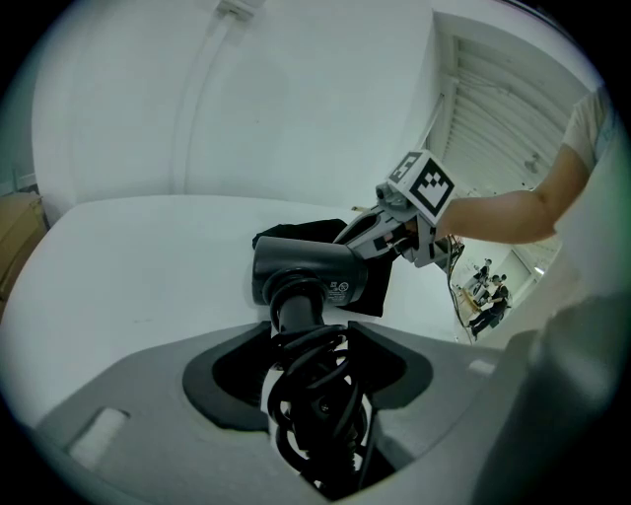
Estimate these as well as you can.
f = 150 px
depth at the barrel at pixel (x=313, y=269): 140 mm.
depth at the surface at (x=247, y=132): 328 mm.
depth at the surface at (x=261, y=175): 445 mm.
